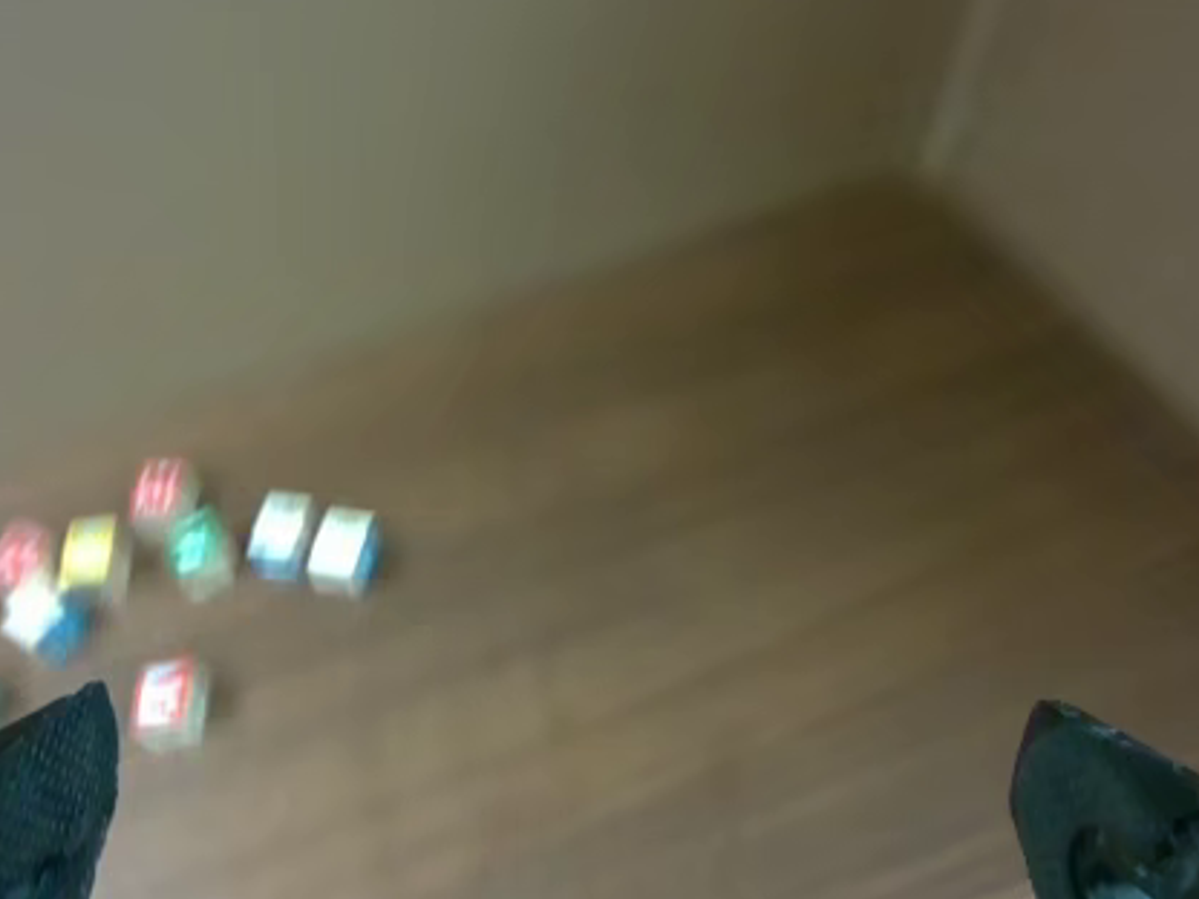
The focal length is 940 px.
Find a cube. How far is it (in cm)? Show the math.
Pixel: (347, 546)
Edges: (334, 591), (355, 510)
Span in pixels = sqrt((355 - 334)^2 + (591 - 510)^2) = 84 px
Real span: about 5.2 cm
Distance = focal length * real span / span in pixels = 940 * 5.2 / 84 = 58.2 cm
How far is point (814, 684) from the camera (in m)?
0.54
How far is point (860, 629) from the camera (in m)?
0.56
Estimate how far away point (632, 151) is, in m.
0.69
